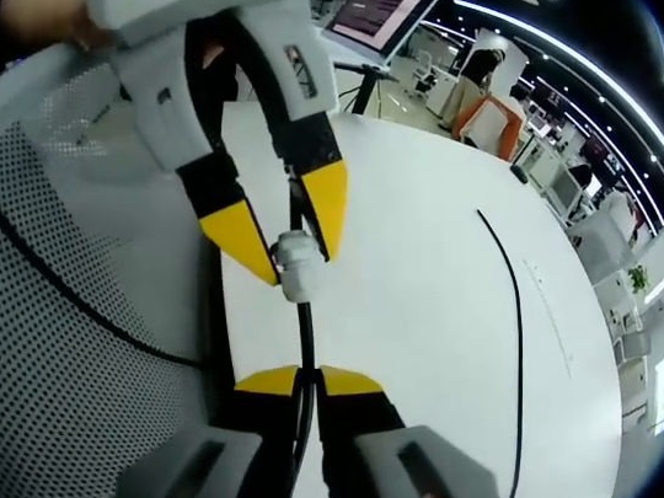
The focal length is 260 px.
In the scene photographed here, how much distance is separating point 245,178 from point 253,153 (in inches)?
2.61

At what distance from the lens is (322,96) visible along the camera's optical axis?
0.093 metres

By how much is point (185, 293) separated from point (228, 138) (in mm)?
273

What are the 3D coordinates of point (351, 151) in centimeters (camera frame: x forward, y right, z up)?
(44.7, 3.6, 17.6)

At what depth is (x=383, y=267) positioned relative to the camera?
0.997ft

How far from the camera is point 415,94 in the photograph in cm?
380.2

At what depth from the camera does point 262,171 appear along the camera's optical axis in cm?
34.1

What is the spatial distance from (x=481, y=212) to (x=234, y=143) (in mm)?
497

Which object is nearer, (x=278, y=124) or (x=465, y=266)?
(x=278, y=124)

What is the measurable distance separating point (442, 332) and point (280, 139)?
0.271 m

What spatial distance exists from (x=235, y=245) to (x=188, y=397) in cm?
15.3

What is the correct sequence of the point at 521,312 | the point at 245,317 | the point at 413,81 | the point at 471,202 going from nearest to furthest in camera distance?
1. the point at 245,317
2. the point at 521,312
3. the point at 471,202
4. the point at 413,81

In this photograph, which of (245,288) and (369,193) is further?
(369,193)

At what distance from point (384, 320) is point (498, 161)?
939mm

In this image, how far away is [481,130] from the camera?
6.664 feet

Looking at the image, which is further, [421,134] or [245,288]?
[421,134]

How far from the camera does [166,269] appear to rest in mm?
211

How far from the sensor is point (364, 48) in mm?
449

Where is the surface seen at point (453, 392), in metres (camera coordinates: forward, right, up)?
(0.231, 0.136, -0.155)

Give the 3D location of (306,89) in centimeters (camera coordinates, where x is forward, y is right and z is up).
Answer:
(9.1, -0.9, 6.5)

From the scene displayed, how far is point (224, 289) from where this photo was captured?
0.225m

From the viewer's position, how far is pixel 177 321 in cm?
19.3

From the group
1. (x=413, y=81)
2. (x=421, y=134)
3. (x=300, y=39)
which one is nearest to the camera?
(x=300, y=39)
